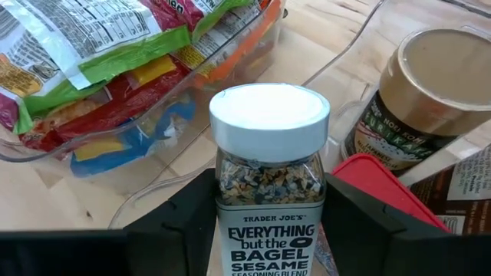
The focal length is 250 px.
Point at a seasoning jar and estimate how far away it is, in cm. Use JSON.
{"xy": [270, 116], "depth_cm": 8.3}
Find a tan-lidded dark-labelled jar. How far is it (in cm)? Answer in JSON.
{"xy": [428, 106], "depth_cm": 12.1}
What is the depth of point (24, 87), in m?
0.126
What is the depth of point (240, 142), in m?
0.080
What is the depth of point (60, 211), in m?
0.219
